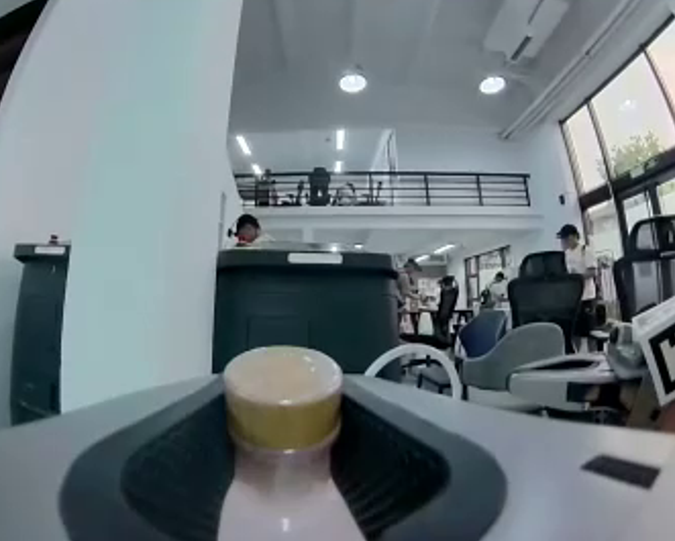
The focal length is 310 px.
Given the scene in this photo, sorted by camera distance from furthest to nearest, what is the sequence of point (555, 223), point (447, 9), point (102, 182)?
point (555, 223) > point (447, 9) > point (102, 182)

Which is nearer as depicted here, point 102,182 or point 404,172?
point 102,182

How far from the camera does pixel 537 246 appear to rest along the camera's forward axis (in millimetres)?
6091

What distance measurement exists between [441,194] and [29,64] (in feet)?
20.880

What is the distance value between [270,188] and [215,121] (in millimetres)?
5634

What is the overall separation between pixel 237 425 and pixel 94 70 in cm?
155.4

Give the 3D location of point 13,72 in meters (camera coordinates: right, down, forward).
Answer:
(-1.352, -0.821, 0.685)

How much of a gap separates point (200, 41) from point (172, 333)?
60.1 cm

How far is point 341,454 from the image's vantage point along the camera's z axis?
105 millimetres

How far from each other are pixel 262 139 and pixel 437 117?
3.723m

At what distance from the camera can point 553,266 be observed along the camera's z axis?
1.786 metres

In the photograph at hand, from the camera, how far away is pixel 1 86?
1.166 meters

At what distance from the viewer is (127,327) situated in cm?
43.0

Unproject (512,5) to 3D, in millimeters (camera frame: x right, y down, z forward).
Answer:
(2763, -3649, 3335)

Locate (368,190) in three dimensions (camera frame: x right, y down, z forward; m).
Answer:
(0.623, -1.534, 5.922)

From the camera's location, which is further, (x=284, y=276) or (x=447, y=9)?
(x=447, y=9)

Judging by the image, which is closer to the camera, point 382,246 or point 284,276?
point 284,276

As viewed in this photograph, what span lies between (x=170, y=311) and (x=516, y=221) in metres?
6.942

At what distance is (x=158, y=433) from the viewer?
2.42 inches

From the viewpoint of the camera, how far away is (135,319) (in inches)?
17.02

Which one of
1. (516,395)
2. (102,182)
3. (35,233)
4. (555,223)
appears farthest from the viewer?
(555,223)

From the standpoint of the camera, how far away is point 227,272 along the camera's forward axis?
29.58 inches

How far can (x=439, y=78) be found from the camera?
5.087 metres
